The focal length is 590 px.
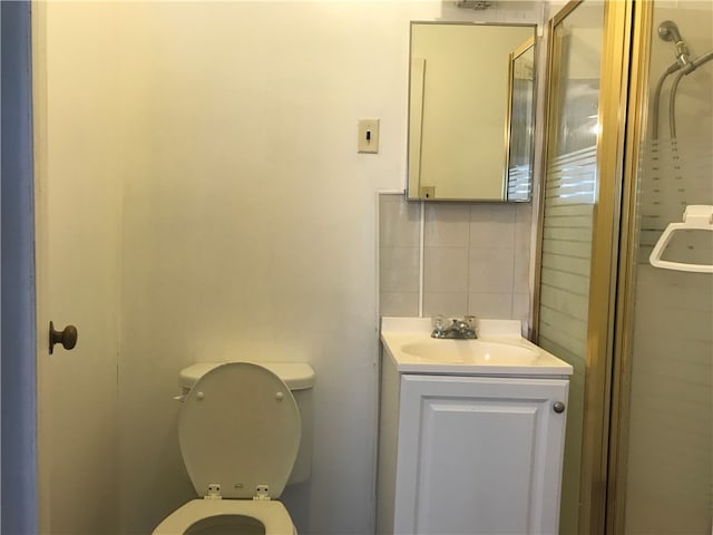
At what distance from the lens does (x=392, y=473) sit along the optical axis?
1.73 m

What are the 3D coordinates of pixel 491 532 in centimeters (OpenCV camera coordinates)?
(37, 73, 163)

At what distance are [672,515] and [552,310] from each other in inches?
25.9

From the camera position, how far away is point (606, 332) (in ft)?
5.26

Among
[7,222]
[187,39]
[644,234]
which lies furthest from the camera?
[187,39]

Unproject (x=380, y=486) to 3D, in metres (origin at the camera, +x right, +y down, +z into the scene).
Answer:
(0.08, 0.74, 2.00)

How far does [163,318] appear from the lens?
2.00 meters

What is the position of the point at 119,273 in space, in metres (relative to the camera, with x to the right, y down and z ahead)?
(-0.79, 0.02, 1.98)

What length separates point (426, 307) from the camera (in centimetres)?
203

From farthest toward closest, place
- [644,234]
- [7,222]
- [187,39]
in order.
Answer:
[187,39], [644,234], [7,222]

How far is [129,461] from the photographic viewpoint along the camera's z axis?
203cm

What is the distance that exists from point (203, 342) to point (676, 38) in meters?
1.66

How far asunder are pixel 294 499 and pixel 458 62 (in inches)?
62.5

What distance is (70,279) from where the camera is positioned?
164cm

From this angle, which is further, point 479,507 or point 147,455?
point 147,455

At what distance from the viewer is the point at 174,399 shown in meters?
1.99

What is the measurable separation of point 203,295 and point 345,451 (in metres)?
0.73

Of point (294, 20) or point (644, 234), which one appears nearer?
point (644, 234)

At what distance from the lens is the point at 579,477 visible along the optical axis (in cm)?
172

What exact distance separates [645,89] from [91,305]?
5.48ft

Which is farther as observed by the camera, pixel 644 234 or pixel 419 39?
pixel 419 39

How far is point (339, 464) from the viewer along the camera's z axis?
2.05 m

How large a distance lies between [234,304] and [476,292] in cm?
83
